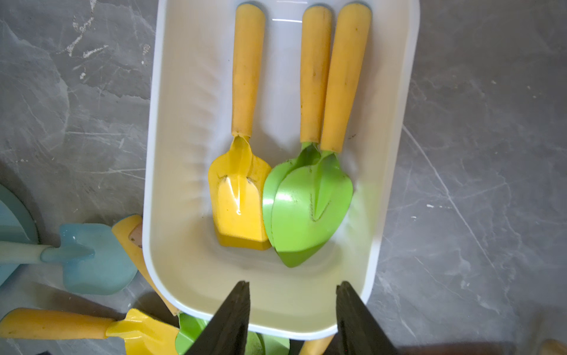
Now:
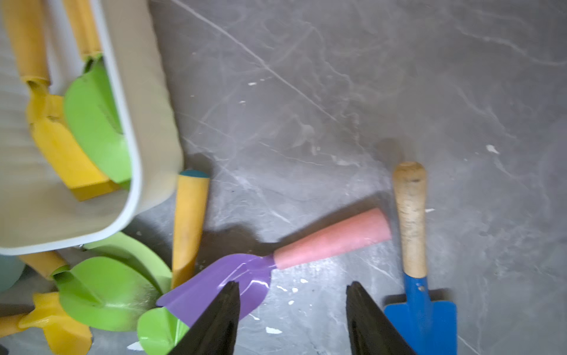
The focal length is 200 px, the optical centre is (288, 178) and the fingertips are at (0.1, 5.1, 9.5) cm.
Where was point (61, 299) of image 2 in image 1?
[177, 337]
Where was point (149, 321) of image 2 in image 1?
out of view
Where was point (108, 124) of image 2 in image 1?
[308, 210]
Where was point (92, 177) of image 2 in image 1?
[251, 234]
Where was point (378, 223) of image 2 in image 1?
out of view
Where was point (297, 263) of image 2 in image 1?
out of view
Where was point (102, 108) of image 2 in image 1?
[311, 196]
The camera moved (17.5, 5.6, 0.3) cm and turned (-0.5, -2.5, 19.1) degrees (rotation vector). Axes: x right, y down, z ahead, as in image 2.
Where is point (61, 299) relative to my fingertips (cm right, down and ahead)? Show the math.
Same point in image 1: (177, 337)
Lens distortion: small
Corrected for the turn = (177, 337) rotated by (0.5, 2.5, -19.1) degrees = (245, 357)
Shift in x = 245 − 61 = 184 px
Pixels from centre = 245 − 288 = -43 px
Depth = (focal length × move right − pixels from centre × move ahead) / shift = (200 × 17.5 − (-43) × 0.3) / 184 = (3500 − (-12.9)) / 184 = 3512.9 / 184 = 19.1 cm
Right of the camera ≈ -21.9 cm
Down from the camera ≈ 10.8 cm
Offset = (right, down, depth) − fingertips = (-21.9, 10.8, 19.1) − (0.1, 5.1, 9.5) = (-22.0, 5.7, 9.6) cm
Between the fingers? no
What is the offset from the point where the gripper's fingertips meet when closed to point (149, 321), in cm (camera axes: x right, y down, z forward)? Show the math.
Same point in image 1: out of view, so can't triangulate
Estimated depth ≈ 18.4 cm
Right of the camera ≈ -12.9 cm
Down from the camera ≈ 12.3 cm
Offset = (right, down, depth) − fingertips = (-12.9, 12.3, 18.4) − (0.1, 5.1, 9.5) = (-13.0, 7.2, 8.9) cm
Between the fingers? no
